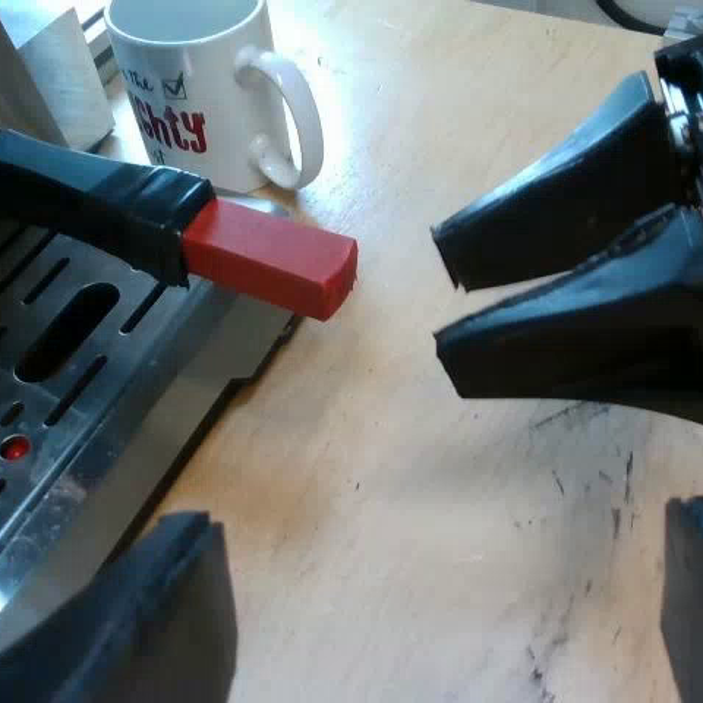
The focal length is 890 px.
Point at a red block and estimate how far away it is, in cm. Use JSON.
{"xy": [273, 261], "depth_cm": 24.4}
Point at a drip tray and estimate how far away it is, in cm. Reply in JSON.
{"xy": [31, 396], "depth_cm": 33.7}
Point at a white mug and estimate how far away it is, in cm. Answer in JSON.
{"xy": [214, 88], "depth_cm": 44.6}
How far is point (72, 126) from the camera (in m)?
0.51
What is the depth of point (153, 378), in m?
0.34
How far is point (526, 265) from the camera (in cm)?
26.0
